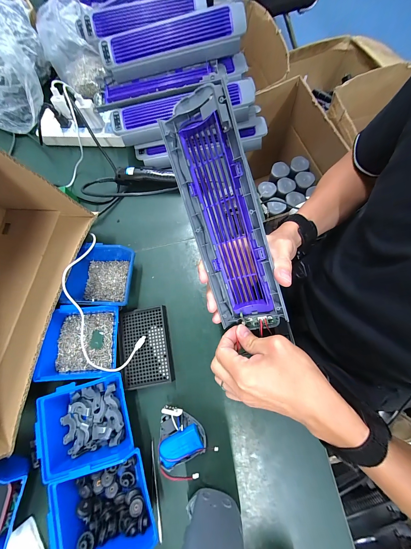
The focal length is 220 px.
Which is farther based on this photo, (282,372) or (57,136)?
(57,136)

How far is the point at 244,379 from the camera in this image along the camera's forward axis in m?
0.225

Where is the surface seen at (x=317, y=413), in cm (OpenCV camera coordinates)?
(11.1, 13.8, 21.5)

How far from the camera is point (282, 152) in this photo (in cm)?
124.1

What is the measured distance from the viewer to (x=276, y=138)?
3.729 feet

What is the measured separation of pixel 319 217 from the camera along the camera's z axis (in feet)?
1.184

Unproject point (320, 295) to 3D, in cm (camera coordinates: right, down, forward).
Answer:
(21.8, 3.9, 41.2)

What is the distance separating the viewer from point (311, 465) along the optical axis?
0.335 meters

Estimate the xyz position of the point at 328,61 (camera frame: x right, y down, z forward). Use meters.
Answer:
(0.746, -1.286, 1.311)

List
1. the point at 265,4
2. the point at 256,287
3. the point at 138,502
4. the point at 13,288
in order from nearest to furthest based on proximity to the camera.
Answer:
the point at 256,287
the point at 138,502
the point at 13,288
the point at 265,4

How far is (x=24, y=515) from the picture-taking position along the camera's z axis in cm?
36.4

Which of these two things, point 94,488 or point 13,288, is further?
point 13,288

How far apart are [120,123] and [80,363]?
0.486 meters

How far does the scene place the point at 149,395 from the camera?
38.7cm

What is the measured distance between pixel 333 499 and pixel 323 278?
341mm

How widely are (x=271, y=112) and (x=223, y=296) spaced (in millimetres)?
1044

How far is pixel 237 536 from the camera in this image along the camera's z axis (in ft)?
0.938

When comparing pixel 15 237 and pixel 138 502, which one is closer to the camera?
pixel 138 502

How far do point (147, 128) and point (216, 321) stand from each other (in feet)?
1.419

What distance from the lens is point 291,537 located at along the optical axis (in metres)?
0.329

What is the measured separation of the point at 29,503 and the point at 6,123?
0.845 metres

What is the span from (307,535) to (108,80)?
920mm

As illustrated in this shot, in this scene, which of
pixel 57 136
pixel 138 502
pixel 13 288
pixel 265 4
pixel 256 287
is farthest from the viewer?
pixel 265 4
